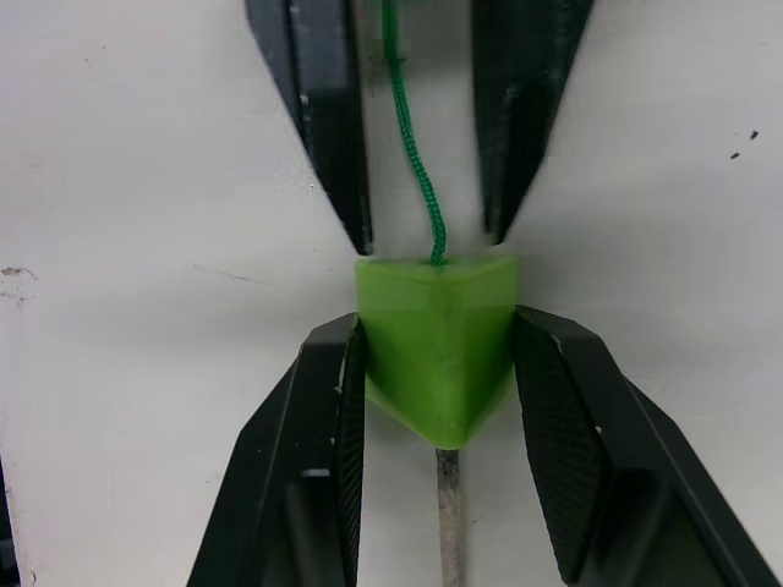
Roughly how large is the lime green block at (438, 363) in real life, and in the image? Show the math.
True size ≈ 3.1 cm
Edges: (436, 268), (441, 447)
Size in pixels = sqrt((441 - 436)^2 + (447 - 268)^2) = 179 px
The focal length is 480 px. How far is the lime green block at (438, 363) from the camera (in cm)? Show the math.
Distance from the camera = focal length * true size / size in pixels = 480 * 3.1 / 179 = 8.3 cm
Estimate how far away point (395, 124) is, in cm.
9.9
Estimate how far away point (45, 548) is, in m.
0.111
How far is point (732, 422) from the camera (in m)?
0.096
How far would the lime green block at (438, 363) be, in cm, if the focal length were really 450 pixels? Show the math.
Distance from the camera = focal length * true size / size in pixels = 450 * 3.1 / 179 = 7.8 cm
